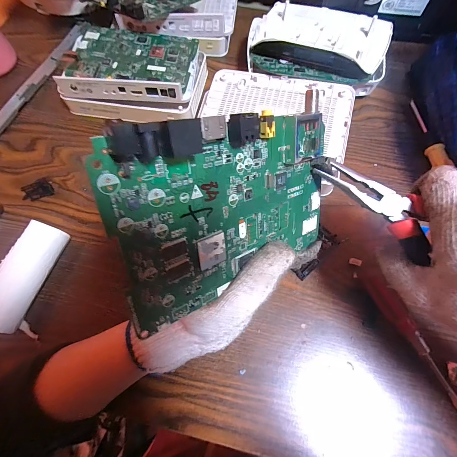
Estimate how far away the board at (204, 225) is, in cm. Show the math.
Opposite edges: (90, 184), (320, 184)
Actual span ≈ 14.0 cm
Apparent span = 320 − 90 = 230 px
Focal length ≈ 260 px
Distance = focal length × actual span / apparent span = 260 × 14.0 / 230 = 15.8 cm
